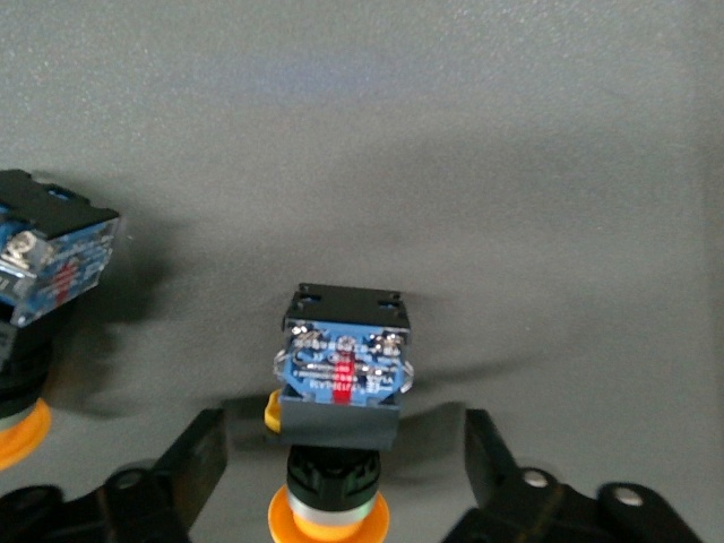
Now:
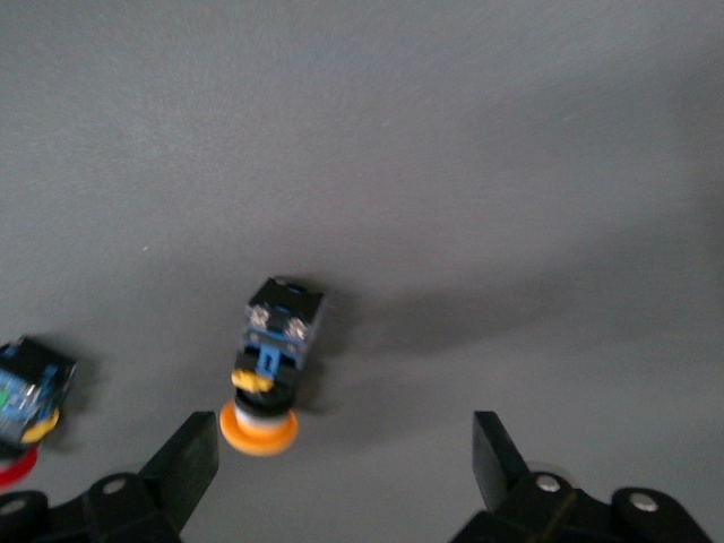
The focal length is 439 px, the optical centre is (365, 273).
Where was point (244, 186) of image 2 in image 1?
out of view
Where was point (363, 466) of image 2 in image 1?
hidden
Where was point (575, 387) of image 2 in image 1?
[501, 410]
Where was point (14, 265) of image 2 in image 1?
out of view
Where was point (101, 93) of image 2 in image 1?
out of view
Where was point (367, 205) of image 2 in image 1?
[205, 63]
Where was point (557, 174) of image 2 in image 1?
[517, 64]
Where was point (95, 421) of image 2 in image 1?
out of view
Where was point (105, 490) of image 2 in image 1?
on the gripper
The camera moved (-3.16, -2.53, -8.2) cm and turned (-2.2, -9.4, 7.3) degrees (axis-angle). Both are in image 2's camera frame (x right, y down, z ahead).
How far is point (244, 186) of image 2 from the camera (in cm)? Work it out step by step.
In image 1: out of view, so can't triangulate
Depth ≈ 20.4 cm
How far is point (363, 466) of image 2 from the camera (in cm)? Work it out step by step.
In image 1: hidden, so can't triangulate
Depth ≈ 25.5 cm
